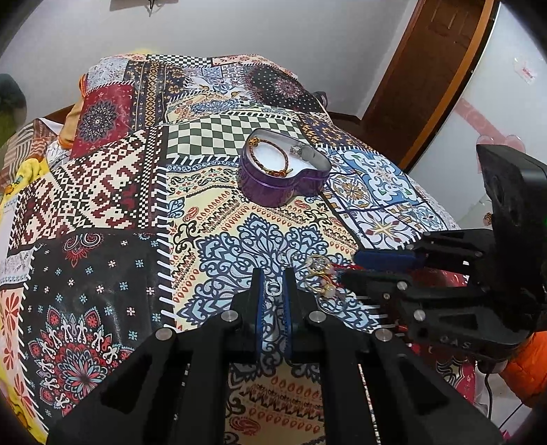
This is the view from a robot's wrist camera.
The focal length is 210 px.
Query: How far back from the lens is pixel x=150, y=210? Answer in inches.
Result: It's about 6.9 inches away.
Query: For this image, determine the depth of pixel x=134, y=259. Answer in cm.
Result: I'd estimate 13.5 centimetres.
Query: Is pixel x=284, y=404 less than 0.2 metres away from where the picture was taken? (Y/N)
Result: Y
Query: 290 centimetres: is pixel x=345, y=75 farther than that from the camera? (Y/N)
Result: N
